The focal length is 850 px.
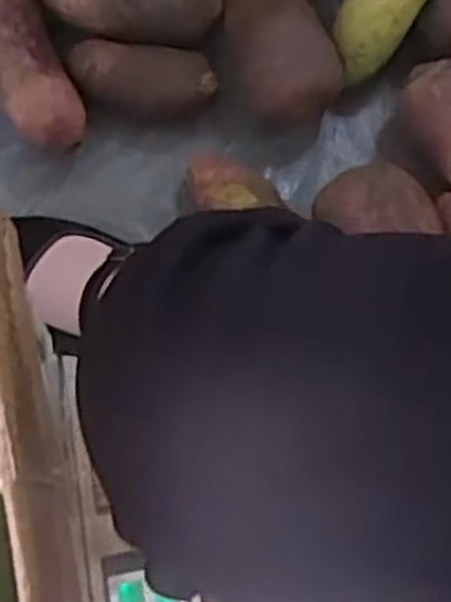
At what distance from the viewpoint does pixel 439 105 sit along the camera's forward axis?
0.666m

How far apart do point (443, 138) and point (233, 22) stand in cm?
19.7

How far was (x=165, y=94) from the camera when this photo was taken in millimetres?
685

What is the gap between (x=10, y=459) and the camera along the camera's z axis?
27.9cm

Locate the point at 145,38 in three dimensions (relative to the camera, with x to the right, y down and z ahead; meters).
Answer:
(-0.068, -0.222, 0.705)

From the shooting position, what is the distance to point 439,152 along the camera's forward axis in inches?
26.99

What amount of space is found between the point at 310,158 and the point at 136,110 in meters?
0.150

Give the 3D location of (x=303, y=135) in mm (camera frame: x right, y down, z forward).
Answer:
(66, -140, 710)

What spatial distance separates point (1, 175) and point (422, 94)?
13.80 inches

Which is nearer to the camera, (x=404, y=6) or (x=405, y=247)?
(x=405, y=247)

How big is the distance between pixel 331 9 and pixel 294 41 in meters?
0.120

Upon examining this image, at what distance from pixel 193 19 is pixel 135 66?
2.77 inches

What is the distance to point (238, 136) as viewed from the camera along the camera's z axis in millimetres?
705

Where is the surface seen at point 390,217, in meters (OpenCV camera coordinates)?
(0.122, -0.062, 0.626)

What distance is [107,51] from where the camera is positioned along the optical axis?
67.1cm

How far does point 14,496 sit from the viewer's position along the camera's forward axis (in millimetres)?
278

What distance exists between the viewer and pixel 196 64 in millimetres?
693

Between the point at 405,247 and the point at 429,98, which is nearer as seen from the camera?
the point at 405,247

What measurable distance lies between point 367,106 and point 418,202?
0.142 metres

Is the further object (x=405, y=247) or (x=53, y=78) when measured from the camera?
(x=53, y=78)

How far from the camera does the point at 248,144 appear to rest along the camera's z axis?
0.706m
